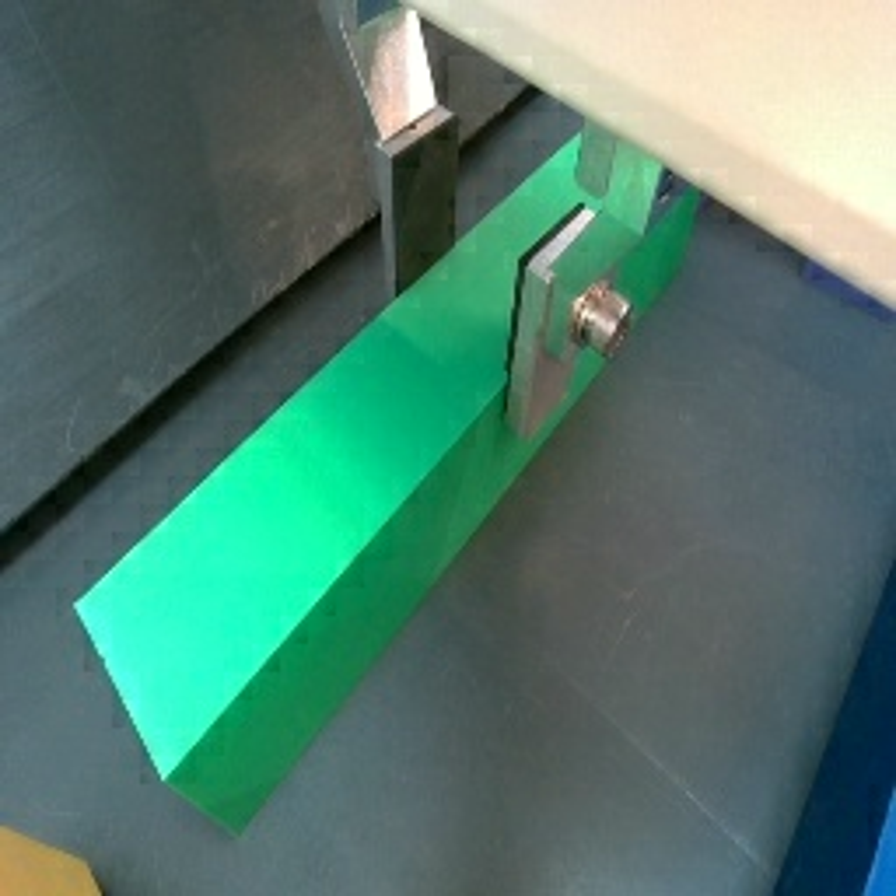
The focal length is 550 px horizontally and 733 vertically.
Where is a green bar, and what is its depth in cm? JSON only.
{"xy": [239, 624], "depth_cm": 10.1}
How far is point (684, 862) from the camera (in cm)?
11.3
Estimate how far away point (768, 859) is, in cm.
11.3
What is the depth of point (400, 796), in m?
0.123
